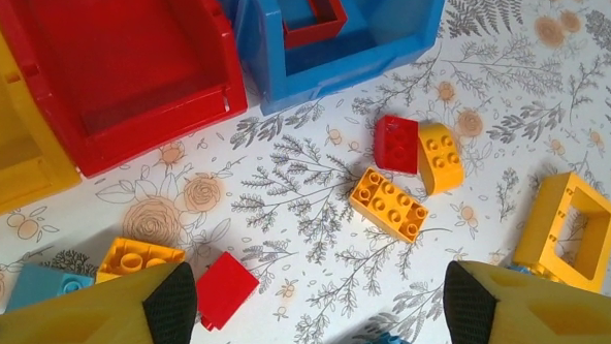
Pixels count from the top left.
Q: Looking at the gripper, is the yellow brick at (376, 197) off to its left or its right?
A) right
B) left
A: A) right
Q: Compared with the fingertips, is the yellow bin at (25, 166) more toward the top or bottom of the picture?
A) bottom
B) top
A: B) top
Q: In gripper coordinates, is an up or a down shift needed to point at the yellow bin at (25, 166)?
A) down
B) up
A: A) down
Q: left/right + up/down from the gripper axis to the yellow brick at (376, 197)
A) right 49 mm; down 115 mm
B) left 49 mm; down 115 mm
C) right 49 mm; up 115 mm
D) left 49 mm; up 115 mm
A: A) right 49 mm; down 115 mm
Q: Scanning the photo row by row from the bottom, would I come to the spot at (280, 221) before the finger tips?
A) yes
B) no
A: B) no
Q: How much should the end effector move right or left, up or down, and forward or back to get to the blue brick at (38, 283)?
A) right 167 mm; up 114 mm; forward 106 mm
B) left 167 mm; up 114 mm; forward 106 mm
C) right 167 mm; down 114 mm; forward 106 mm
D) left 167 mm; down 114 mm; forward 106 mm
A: D) left 167 mm; down 114 mm; forward 106 mm
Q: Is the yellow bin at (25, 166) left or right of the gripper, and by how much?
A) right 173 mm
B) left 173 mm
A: B) left 173 mm
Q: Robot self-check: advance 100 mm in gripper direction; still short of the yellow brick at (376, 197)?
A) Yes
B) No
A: A) Yes
